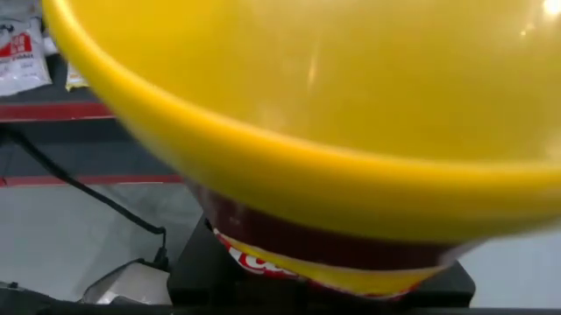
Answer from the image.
Pixel (143, 229) sits 1.035 m from the camera.
The nearer to the camera, of pixel (33, 208) and pixel (519, 262), is pixel (519, 262).
Between pixel (33, 208) and pixel (140, 210), the distance is 0.414 m.
From the viewpoint of this photo, pixel (46, 261) is 1.036 m away.
Pixel (140, 210) has a depth from the camera of 1.050 m.
